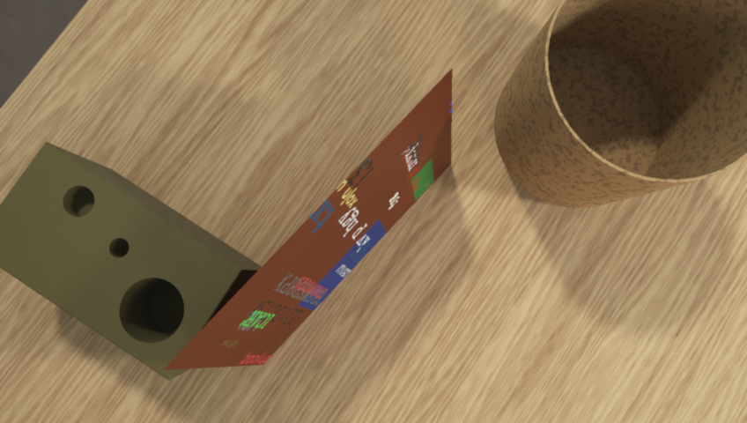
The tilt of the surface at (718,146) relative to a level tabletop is 89°.
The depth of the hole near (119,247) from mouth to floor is 1.1 centimeters.
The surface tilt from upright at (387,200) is 11°.
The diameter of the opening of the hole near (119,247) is 0.9 centimeters.
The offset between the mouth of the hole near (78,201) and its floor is 1.0 centimeters.
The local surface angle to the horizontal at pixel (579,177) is 89°.
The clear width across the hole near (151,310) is 2.8 centimeters.
